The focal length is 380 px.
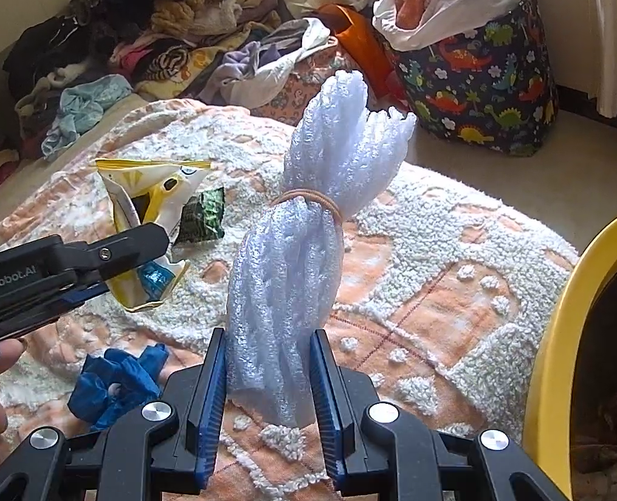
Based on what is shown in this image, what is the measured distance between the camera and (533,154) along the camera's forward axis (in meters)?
0.977

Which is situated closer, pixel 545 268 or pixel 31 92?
pixel 545 268

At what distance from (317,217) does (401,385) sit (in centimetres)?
10.4

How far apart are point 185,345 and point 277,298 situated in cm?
15.2

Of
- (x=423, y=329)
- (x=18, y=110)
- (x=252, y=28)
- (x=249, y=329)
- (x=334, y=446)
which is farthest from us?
(x=252, y=28)

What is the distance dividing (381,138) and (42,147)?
1.317 m

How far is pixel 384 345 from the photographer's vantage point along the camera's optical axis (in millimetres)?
199

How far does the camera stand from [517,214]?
25.0 cm

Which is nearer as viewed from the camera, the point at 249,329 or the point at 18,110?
the point at 249,329

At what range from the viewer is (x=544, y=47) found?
0.828m

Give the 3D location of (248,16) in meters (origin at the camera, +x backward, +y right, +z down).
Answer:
(-1.467, -0.249, -1.087)

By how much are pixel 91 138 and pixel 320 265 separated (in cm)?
113.4

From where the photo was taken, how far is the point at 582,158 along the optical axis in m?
0.888

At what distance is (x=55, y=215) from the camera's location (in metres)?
0.516

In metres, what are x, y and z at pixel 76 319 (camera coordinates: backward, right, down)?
(-0.283, -0.205, 0.063)

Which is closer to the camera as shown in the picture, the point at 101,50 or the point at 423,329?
the point at 423,329

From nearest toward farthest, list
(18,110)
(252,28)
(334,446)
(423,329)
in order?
1. (334,446)
2. (423,329)
3. (18,110)
4. (252,28)

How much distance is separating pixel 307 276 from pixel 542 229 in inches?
8.31

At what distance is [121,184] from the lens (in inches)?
7.98

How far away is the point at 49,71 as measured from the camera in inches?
48.35

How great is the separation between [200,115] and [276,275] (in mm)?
556

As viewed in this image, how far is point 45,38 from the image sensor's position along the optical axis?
4.043 ft

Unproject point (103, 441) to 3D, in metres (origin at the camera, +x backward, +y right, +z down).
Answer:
(-0.065, -0.044, 0.042)
